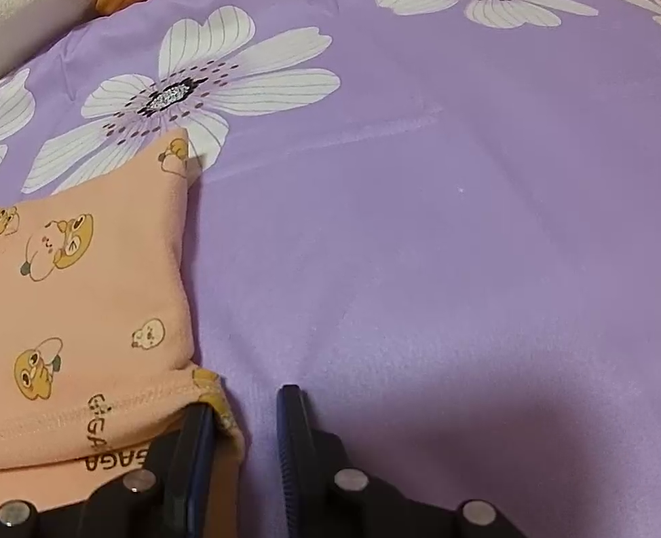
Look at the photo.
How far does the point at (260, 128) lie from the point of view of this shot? ~205 millimetres
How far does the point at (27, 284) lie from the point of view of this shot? ~152 millimetres
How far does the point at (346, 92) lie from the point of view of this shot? ~217 millimetres
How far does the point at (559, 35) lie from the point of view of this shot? ~247 millimetres
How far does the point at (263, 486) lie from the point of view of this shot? ~93 millimetres
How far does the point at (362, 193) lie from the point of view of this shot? ~158 millimetres
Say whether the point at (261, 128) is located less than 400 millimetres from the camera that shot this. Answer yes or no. yes
